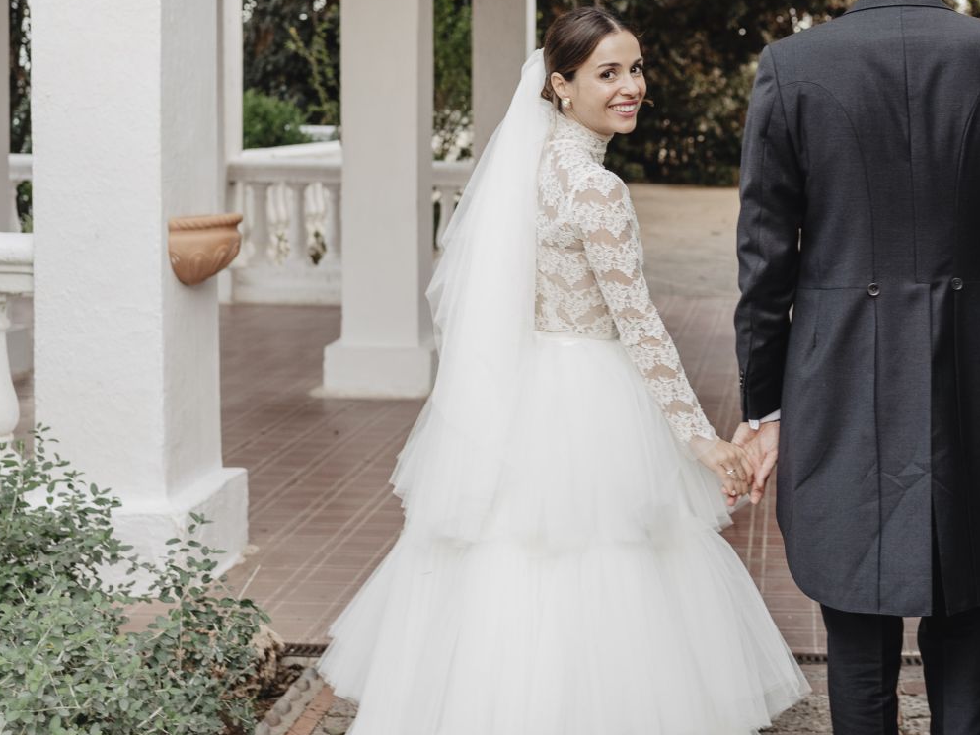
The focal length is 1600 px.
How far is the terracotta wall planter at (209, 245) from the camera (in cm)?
496.9
